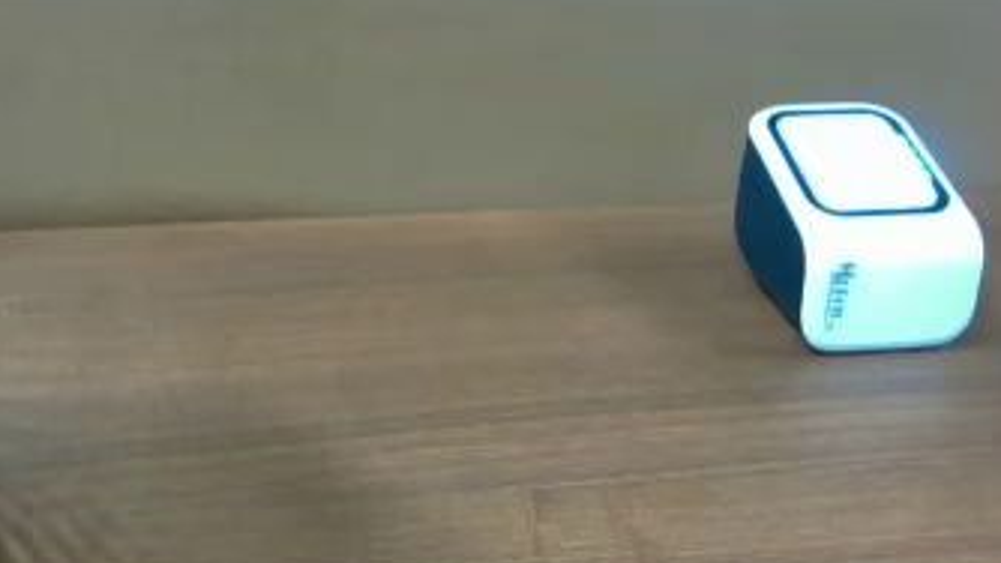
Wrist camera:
The small white box measures 11.9 cm across.
Relative to the camera, the small white box sits at a depth of 45.0 cm.
